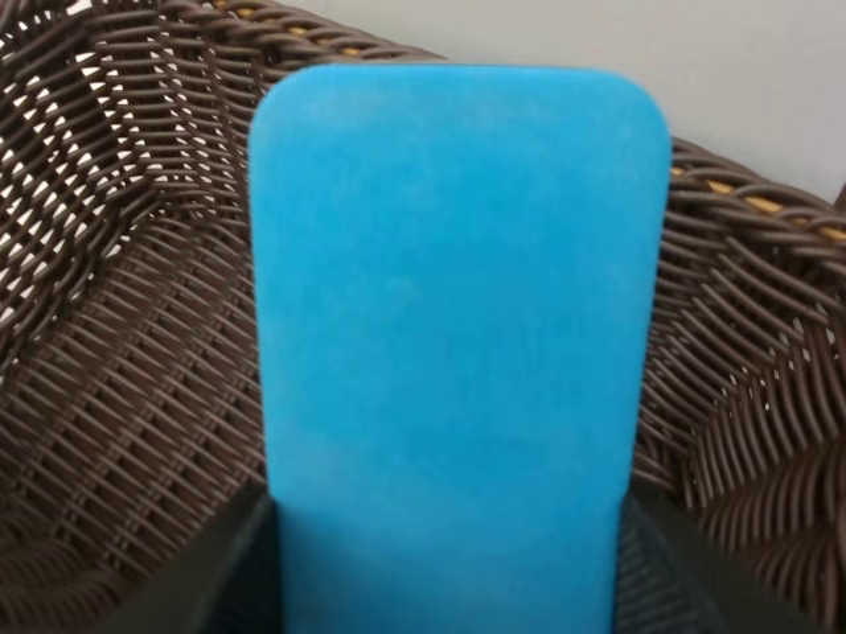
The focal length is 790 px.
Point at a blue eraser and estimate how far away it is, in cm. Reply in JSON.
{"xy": [458, 329], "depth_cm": 10.0}
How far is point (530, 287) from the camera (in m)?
0.10
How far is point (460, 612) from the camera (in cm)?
11.1
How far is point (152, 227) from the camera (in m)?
0.31
